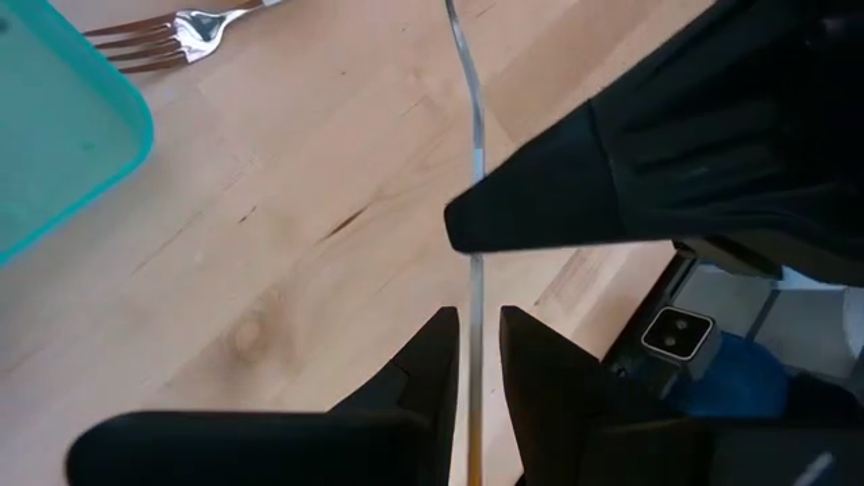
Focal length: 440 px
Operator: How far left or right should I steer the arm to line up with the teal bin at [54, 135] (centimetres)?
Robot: Left by 17.1 cm.
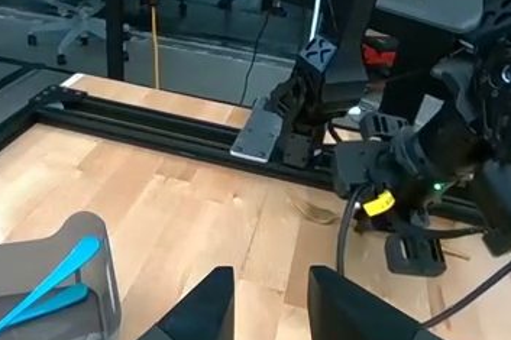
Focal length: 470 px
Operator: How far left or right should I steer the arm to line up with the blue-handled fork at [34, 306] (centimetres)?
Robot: Left by 16.6 cm.
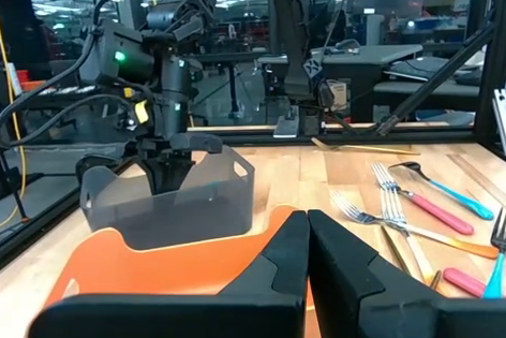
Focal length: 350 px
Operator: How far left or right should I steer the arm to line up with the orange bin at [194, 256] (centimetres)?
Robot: Left by 8.5 cm.
